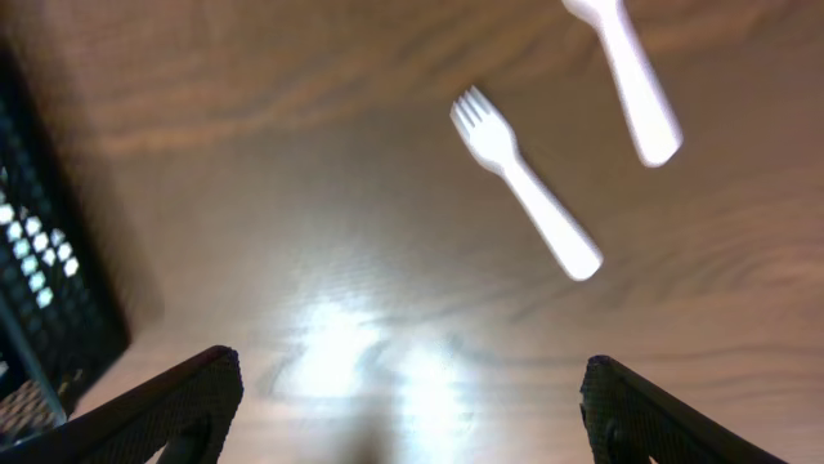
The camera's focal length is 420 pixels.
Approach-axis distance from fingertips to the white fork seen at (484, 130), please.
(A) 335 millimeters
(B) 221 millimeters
B

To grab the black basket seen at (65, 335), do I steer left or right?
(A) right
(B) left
B

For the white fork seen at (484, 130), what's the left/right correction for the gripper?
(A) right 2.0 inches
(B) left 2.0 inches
A

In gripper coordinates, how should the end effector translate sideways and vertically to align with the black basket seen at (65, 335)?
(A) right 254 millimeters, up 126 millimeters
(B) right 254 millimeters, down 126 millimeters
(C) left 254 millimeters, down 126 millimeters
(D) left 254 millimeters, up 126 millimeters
C

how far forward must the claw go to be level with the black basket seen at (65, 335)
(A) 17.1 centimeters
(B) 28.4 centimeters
A

